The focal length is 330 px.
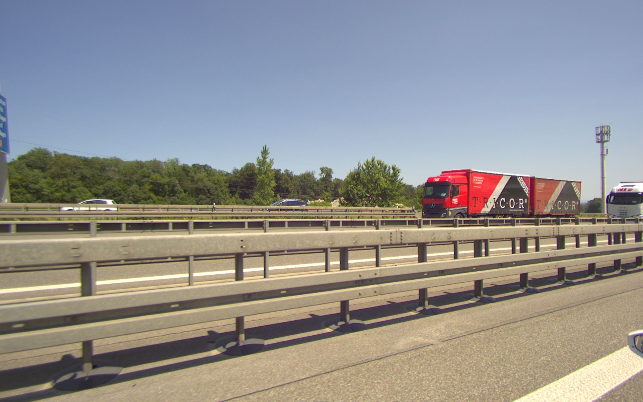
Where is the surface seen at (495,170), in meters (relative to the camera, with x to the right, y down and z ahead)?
(13.41, -2.49, 25.83)

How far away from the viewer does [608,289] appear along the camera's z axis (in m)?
5.95

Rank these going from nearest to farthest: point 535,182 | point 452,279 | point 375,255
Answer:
1. point 452,279
2. point 375,255
3. point 535,182

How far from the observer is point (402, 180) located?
1930 inches

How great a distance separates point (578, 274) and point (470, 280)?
3597mm

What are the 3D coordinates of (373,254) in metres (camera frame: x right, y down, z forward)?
(1.47, 1.45, 9.74)

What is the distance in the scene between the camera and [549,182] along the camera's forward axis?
29784mm

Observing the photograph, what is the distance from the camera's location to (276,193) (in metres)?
72.9

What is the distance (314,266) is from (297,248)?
431 cm

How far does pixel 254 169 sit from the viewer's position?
75.8 meters

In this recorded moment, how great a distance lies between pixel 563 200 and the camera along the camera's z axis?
3104 centimetres

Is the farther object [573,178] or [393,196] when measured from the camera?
[393,196]

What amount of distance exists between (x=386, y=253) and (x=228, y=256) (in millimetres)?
7300

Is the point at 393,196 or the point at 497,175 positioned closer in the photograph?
the point at 497,175

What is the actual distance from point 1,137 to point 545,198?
4736 cm

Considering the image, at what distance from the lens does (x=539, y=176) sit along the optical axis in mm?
29002

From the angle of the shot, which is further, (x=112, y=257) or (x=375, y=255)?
(x=375, y=255)

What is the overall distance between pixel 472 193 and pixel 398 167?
79.6ft

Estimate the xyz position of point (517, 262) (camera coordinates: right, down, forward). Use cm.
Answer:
(314, 91, 536)

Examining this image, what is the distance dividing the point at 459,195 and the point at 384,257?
1700 cm

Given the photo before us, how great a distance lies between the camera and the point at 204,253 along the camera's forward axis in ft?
10.1

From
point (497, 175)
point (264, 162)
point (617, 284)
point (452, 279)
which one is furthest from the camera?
point (264, 162)

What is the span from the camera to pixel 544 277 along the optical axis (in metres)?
6.76
